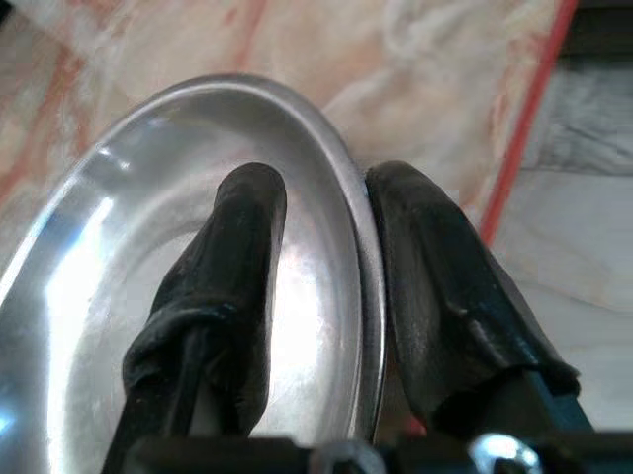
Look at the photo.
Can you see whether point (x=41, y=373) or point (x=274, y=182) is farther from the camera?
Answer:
Point (x=41, y=373).
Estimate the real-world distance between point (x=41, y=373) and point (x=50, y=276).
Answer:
0.045 meters.
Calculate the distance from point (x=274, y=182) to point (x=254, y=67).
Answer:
0.116 meters.
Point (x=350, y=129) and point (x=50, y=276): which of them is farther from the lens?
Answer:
Point (x=50, y=276).
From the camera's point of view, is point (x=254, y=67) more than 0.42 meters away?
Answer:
No.
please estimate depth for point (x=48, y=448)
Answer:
0.163 meters.
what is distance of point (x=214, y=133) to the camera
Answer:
0.164 meters.
